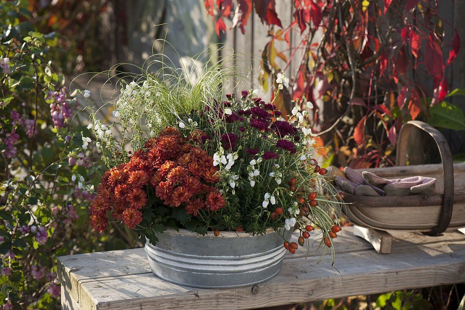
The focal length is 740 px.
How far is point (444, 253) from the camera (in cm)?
212.6
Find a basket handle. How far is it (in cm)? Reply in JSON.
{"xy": [445, 168], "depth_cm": 198.4}
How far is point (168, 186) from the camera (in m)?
1.717
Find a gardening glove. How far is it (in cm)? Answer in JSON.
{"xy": [403, 184], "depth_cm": 206.1}
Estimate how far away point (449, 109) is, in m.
2.570
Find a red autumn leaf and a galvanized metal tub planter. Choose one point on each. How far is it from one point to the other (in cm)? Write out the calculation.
Red autumn leaf: at (433, 57), depth ~ 220.8 cm
Galvanized metal tub planter: at (216, 258), depth ~ 180.6 cm
Gap in the image plane ~ 83.4 cm
Depth gap = 220.8 - 180.6 = 40.2 cm
Total distance = sqrt(gap in the image plane**2 + depth gap**2) = sqrt(83.4**2 + 40.2**2) = 92.6 cm
